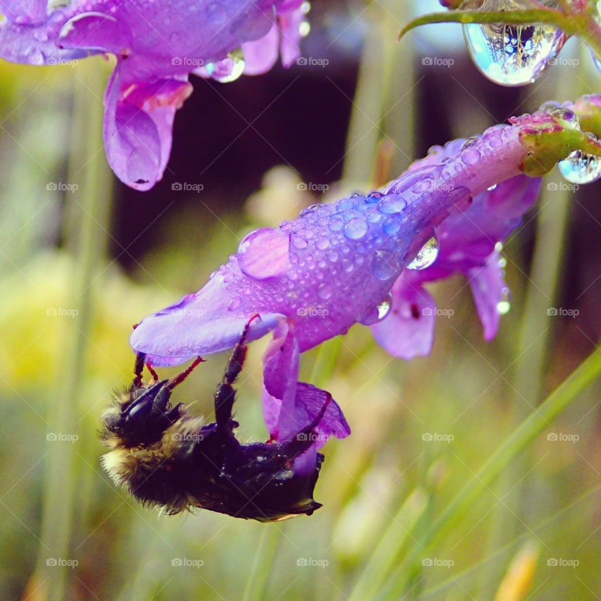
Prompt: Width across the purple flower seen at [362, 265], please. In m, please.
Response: It's about 0.010 m across.

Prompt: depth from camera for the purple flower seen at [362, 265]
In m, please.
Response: Roughly 0.064 m.

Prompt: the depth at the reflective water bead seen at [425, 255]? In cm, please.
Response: Around 6.9 cm.

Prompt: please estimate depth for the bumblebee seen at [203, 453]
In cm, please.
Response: It's about 6.6 cm away.

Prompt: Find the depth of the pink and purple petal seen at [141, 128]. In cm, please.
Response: Approximately 7.2 cm.

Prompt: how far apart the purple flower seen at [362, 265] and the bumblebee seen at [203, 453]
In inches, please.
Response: Estimated: 0.6 in.

